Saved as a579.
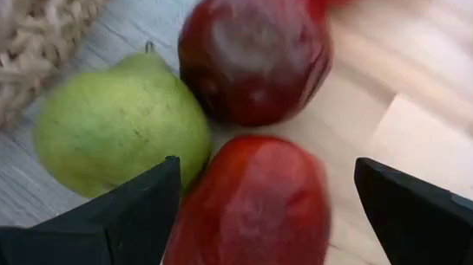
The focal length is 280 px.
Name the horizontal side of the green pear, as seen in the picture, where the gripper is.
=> Right
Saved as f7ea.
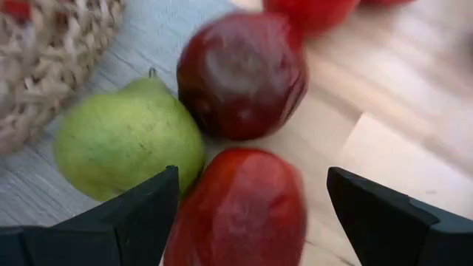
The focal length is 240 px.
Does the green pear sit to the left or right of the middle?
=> Left
